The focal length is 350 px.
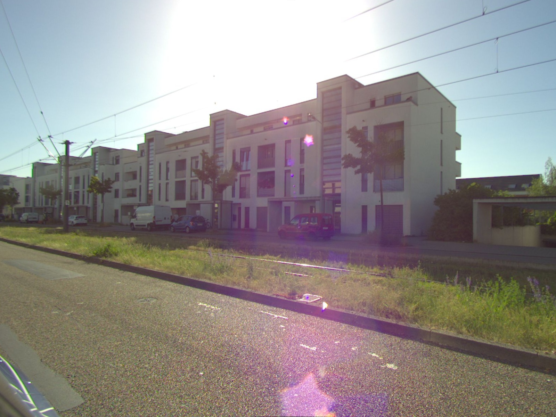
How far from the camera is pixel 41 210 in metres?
74.0

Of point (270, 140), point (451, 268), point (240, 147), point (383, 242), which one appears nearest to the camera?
point (451, 268)

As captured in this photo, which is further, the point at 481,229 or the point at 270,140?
the point at 270,140

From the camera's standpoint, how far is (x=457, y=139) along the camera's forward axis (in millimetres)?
34538

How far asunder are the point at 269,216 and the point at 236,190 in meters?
9.07

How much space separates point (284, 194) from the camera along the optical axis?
3343 centimetres

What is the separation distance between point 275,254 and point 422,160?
18.4 m

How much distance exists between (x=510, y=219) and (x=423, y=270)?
20795 mm

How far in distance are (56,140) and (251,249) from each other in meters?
20.9

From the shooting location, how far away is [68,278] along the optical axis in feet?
26.5

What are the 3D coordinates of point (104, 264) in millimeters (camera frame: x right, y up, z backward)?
(-4888, -1523, -10004)

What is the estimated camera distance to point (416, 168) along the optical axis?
1024 inches

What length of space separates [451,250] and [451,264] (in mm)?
6026

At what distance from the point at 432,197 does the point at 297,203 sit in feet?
39.3

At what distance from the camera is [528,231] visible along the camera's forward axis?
29.4 metres

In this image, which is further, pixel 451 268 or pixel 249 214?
pixel 249 214

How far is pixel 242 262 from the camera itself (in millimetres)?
11124

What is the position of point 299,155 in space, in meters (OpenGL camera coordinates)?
(2.00, 4.82, -32.26)

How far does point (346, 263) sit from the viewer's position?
1096cm

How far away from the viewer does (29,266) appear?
10.2 metres

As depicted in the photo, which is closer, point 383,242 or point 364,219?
point 383,242

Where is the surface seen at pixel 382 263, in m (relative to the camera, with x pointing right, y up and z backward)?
(3.46, -1.75, -11.27)

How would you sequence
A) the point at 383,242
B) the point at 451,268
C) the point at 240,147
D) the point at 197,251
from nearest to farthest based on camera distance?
1. the point at 451,268
2. the point at 197,251
3. the point at 383,242
4. the point at 240,147
